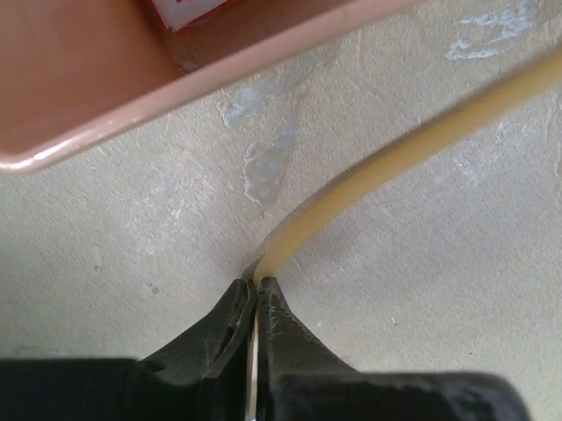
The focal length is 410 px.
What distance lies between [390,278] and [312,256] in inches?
1.17

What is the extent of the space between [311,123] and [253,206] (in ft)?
0.109

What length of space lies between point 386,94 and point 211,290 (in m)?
0.091

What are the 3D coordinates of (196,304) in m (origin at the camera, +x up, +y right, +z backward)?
(-0.036, -0.032, -0.154)

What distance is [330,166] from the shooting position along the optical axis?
133 mm

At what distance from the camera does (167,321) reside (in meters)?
0.157

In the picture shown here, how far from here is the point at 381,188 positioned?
135 mm

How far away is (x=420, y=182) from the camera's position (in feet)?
0.441

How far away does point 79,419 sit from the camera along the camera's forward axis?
30 mm

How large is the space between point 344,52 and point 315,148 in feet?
0.097

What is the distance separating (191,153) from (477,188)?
0.094m

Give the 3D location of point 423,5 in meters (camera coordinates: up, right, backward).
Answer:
(0.057, 0.040, -0.115)

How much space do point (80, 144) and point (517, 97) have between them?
0.126 meters

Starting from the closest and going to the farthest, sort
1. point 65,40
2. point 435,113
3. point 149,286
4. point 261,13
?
point 65,40 → point 261,13 → point 435,113 → point 149,286

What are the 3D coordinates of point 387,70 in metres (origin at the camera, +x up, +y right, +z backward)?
(0.041, 0.031, -0.121)

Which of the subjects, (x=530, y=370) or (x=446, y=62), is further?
(x=530, y=370)

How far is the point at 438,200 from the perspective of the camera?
0.137m

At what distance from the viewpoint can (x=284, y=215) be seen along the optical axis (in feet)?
0.459

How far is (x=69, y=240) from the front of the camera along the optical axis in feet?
0.475

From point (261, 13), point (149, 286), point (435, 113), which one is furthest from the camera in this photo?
point (149, 286)

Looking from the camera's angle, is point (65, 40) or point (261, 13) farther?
point (261, 13)

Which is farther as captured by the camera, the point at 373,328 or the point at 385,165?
the point at 373,328

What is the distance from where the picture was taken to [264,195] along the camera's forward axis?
0.137 meters
